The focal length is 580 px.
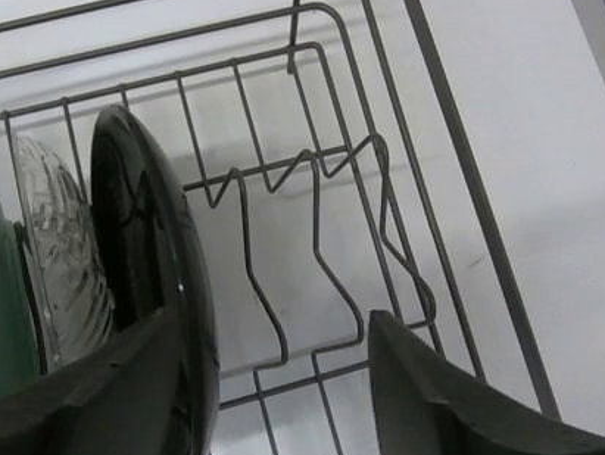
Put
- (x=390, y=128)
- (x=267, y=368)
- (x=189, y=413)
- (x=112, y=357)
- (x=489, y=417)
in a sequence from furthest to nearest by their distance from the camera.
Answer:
(x=390, y=128)
(x=267, y=368)
(x=189, y=413)
(x=112, y=357)
(x=489, y=417)

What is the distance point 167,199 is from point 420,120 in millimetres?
198

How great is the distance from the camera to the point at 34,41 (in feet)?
1.068

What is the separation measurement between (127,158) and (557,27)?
0.277m

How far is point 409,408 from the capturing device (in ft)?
0.311

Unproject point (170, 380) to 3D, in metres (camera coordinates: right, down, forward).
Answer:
(-0.032, 0.037, 0.139)

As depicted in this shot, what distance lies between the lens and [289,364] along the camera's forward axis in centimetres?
30.0

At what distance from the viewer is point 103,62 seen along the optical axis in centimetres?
32.7

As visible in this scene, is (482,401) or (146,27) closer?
(482,401)

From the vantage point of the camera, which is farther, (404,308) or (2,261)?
(404,308)

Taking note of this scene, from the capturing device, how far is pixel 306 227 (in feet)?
1.036

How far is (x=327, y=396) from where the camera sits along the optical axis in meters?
0.297

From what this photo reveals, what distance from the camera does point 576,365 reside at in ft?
1.019

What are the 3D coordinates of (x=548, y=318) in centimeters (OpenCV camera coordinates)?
(13.4, 5.0, 31.5)

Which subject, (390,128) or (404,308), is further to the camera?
(390,128)

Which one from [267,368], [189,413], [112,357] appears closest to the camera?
[112,357]

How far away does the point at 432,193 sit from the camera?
0.325 metres

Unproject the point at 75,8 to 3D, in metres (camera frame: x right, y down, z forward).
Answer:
(-0.103, -0.099, 0.263)

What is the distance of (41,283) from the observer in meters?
0.179

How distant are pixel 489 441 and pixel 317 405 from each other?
0.793ft

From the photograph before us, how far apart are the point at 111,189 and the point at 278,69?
0.483 feet

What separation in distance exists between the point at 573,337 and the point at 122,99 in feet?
0.921

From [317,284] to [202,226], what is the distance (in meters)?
0.069
